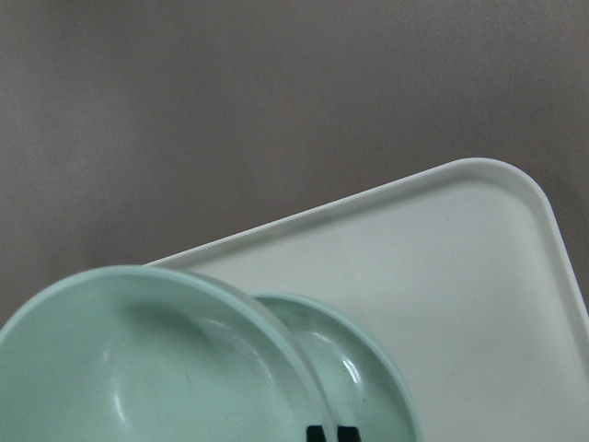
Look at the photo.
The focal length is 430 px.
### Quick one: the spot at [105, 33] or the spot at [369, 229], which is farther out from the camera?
the spot at [105, 33]

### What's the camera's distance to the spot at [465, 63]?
22 centimeters

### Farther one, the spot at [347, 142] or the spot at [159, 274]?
the spot at [347, 142]

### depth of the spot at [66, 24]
31 centimeters

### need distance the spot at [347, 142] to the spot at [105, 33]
19 centimeters

